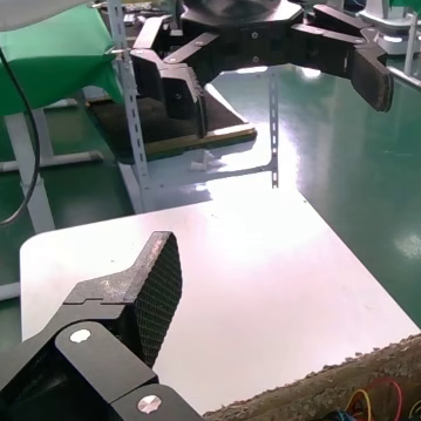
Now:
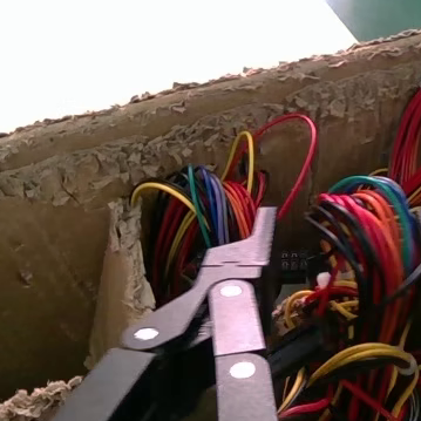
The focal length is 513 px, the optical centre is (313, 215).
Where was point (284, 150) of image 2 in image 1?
[376, 395]
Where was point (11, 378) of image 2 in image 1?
out of view
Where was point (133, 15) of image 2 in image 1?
[197, 253]
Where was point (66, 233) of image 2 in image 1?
out of view
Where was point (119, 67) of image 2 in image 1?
[193, 297]
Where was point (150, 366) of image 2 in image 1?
on the gripper
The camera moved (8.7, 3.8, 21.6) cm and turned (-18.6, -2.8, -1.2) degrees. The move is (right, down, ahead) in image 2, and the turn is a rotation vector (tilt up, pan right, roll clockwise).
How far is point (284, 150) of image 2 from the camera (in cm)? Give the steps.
Same point in image 1: (376, 395)
Lens distortion: small
Without the rotation = (376, 395) rotated by (18.6, 2.8, 1.2) degrees = (396, 224)
Shift in x = 396 - 284 = 112 px
Pixels from centre = 396 - 313 = 83 px
Depth = (focal length * move right - pixels from centre * move ahead) / shift = (513 * 8.7 - 83 * 21.6) / 112 = (4463.1 - 1792.8) / 112 = 2670.3 / 112 = 23.8 cm
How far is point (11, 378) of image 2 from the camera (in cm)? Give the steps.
Same point in image 1: out of view, so can't triangulate
Depth by eye ~ 26.6 cm
